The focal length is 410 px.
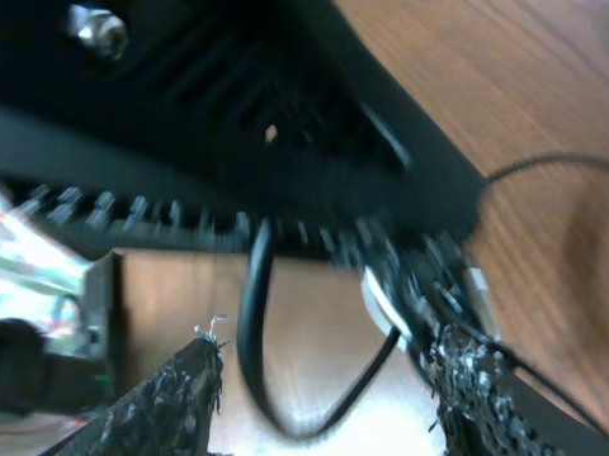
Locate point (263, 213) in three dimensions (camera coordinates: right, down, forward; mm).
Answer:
(-6, -2, 61)

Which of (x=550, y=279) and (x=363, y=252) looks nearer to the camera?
(x=363, y=252)

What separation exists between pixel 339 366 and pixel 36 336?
31.4 centimetres

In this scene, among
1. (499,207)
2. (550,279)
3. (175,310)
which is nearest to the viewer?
(550,279)

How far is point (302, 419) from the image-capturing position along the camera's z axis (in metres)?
0.354

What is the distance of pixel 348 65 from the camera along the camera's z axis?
0.214 ft

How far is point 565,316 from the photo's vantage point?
0.279m

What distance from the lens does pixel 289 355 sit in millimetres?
388

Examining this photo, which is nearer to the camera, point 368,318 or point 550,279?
point 550,279

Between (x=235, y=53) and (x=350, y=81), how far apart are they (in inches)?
0.73

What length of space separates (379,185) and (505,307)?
286 millimetres

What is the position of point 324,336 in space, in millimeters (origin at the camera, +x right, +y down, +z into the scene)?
(18, 99, 377)

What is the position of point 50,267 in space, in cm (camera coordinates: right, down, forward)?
(-66.7, 10.5, 109.2)

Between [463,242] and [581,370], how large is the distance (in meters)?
0.265

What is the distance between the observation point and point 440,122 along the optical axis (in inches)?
16.21

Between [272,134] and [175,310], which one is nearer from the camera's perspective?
[272,134]

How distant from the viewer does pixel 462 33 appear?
0.448m

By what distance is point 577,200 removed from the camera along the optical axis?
0.307 metres

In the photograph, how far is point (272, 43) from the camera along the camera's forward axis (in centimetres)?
6.7

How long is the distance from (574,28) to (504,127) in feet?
0.385

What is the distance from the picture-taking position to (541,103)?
0.359m

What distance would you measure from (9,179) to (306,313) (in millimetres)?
353

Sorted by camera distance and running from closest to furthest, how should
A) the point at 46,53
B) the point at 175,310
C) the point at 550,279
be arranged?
the point at 46,53, the point at 550,279, the point at 175,310
